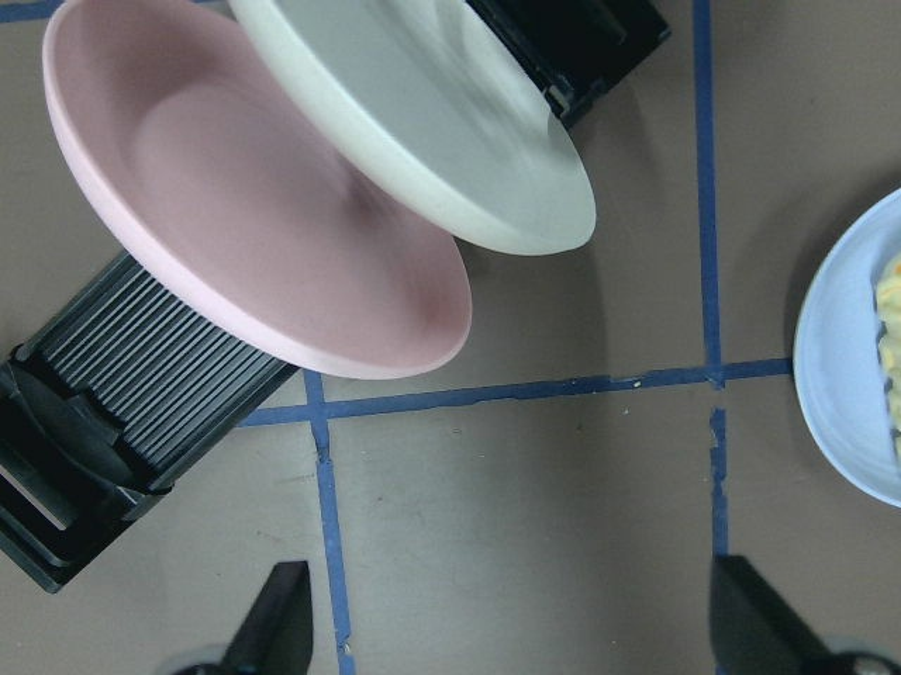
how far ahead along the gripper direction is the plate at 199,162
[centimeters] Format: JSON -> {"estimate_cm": 11.0}
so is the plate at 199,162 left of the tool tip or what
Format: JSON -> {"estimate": true}
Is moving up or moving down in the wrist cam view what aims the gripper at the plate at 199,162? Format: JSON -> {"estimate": "up"}
